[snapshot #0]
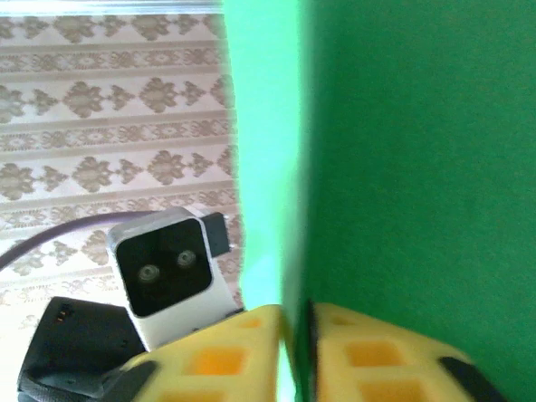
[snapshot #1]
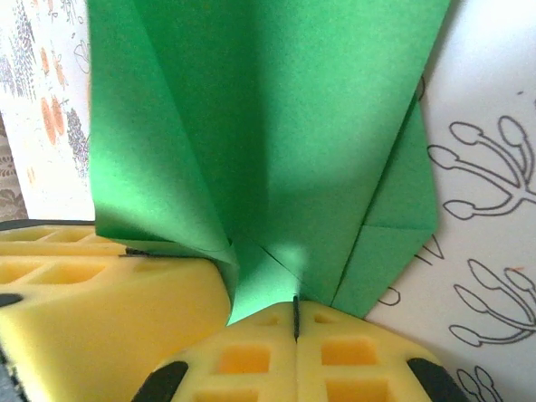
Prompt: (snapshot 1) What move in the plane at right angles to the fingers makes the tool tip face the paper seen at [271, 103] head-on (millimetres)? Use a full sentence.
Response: The end effector points straight at the paper seen at [271, 103] after shifting 6 millimeters to the left and 55 millimeters up.

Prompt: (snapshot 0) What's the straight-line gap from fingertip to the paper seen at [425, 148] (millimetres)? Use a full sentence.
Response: The straight-line distance between the gripper tips and the paper seen at [425, 148] is 71 millimeters.

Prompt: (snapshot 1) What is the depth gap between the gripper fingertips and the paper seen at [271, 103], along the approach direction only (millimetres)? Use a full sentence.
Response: Along the gripper's pointing direction, the paper seen at [271, 103] lies ahead of the fingertips by 6 millimeters.

